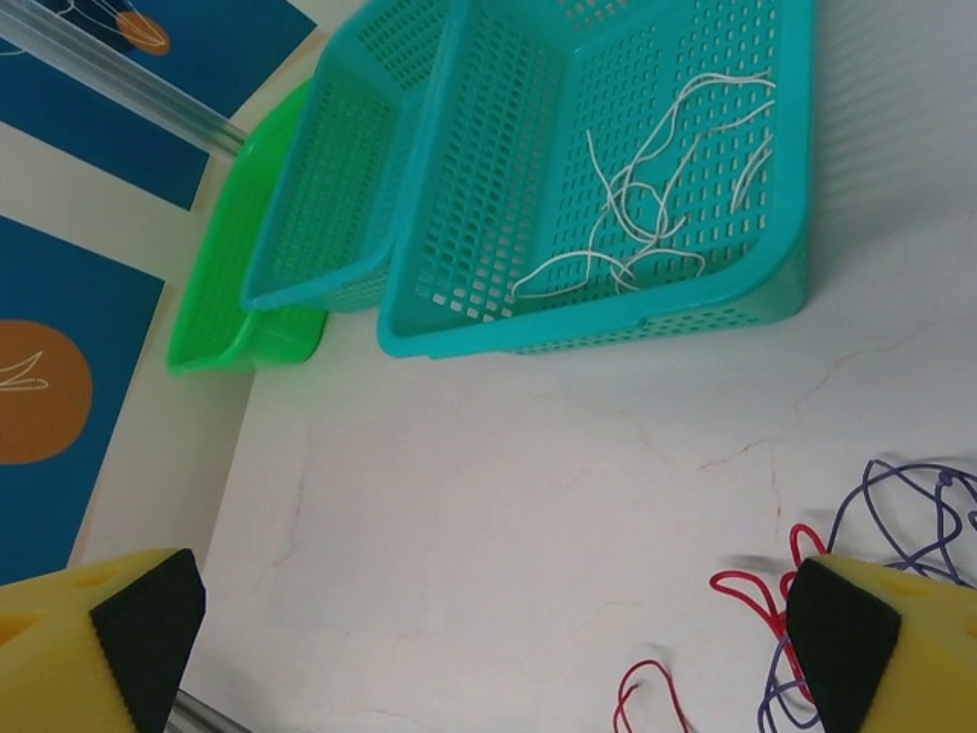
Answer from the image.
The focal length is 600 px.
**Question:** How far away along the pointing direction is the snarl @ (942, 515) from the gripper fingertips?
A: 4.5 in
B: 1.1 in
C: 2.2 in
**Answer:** A

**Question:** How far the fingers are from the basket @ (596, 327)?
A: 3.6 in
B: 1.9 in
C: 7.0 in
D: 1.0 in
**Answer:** C

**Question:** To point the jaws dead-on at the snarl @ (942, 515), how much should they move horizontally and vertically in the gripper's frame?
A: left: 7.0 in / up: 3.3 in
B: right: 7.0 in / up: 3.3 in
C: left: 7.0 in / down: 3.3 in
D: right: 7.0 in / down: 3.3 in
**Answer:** D

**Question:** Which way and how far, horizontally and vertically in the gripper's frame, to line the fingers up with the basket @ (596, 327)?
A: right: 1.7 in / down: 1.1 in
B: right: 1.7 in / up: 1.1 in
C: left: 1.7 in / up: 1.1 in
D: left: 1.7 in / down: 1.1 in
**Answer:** A

